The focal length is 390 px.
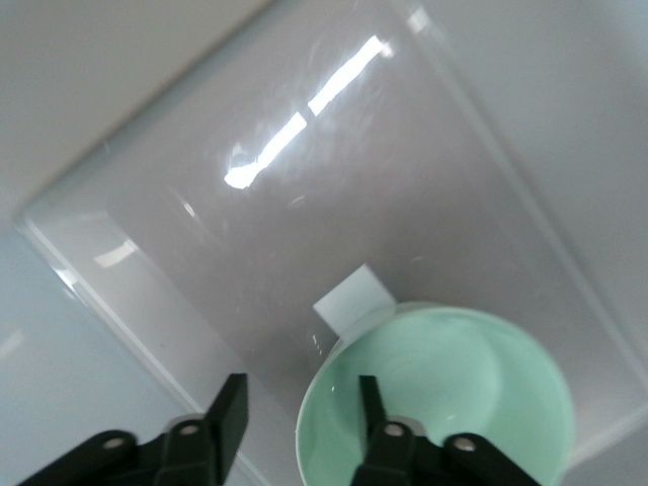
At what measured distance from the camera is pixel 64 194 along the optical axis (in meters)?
0.192

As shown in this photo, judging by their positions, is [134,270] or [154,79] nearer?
[154,79]

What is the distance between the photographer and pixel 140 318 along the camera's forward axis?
0.674 feet

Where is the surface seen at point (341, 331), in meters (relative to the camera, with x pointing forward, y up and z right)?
(0.209, -0.045, 0.008)

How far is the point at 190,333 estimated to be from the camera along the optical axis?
208 millimetres

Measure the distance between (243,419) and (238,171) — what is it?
4.46 inches

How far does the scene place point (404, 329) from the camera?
209 millimetres

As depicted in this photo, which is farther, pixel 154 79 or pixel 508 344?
pixel 508 344

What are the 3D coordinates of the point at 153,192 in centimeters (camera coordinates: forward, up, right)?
(19.4, 2.7, -8.6)

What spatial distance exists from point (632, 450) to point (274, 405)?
20.2 cm

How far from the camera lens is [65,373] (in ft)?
0.668

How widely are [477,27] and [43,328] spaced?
262 mm

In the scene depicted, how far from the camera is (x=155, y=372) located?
0.689 feet

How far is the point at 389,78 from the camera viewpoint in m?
0.186

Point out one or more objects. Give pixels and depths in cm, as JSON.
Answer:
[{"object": "small white label", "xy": [351, 295], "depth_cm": 20.6}, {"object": "bowl", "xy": [446, 395], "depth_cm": 21.7}]

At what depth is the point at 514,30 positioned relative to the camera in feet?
0.603

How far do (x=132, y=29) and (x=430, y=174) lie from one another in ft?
0.514
